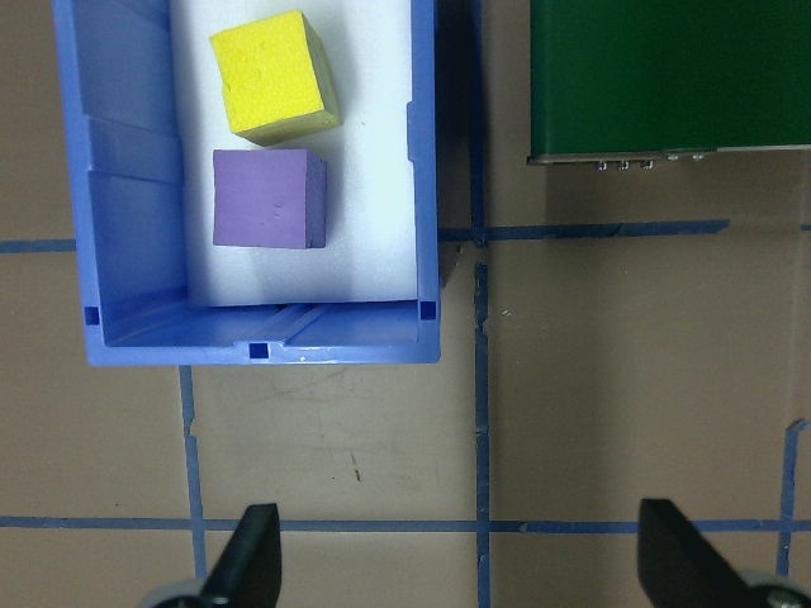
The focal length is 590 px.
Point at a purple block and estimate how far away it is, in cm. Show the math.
Location: (271, 190)
Edges: (270, 150), (270, 247)
Span in the image = 247 - 150 = 97 px
True span ~ 5.9 cm
Distance = focal length * true span / span in the image = 590 * 5.9 / 97 = 35.9 cm
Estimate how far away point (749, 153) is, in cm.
42.0
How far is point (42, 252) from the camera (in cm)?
47.0
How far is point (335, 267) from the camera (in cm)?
41.9
